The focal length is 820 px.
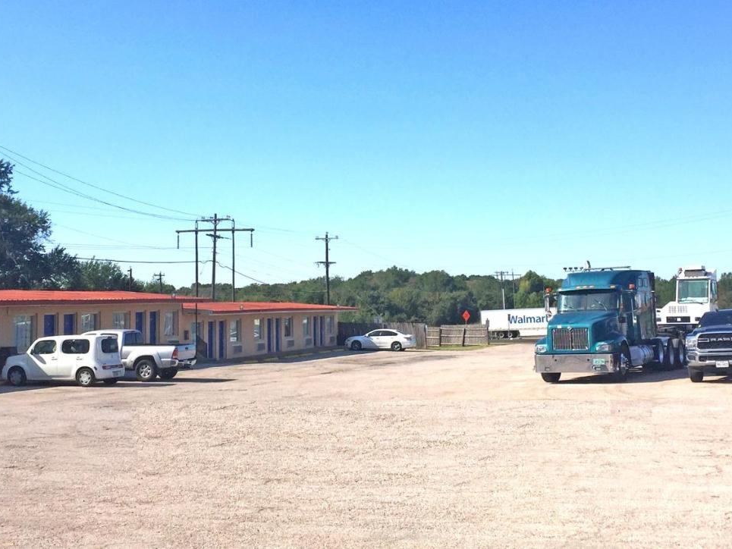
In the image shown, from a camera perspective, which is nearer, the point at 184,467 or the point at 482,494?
the point at 482,494

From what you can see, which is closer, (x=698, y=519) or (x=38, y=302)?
(x=698, y=519)

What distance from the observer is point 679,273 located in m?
37.4

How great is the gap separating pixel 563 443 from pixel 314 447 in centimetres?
405

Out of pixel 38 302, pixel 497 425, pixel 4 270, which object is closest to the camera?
pixel 497 425

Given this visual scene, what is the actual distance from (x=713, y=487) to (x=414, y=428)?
6189mm

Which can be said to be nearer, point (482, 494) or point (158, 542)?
point (158, 542)

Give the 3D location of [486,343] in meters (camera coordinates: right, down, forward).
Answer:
(9.77, 5.58, 67.06)

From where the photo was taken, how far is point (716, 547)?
7539 mm

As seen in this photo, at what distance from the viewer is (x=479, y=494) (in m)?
9.84

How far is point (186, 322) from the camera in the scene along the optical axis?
40.1 meters

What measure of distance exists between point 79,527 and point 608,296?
19846 mm

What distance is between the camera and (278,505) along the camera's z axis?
367 inches

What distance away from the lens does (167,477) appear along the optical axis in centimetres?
1091

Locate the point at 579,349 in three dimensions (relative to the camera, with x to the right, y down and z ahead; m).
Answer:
(6.04, 2.15, 23.61)

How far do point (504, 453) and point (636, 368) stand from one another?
17.4 m

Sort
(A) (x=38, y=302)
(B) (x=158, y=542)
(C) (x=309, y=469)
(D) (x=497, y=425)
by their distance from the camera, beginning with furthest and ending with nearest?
1. (A) (x=38, y=302)
2. (D) (x=497, y=425)
3. (C) (x=309, y=469)
4. (B) (x=158, y=542)

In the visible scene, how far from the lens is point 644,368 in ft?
93.9

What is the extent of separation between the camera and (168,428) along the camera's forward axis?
50.5 ft

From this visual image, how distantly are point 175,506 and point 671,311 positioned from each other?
3096 centimetres

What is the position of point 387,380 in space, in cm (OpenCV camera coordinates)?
(74, 362, 2803)

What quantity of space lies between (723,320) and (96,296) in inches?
960

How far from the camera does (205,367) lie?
36.2 m
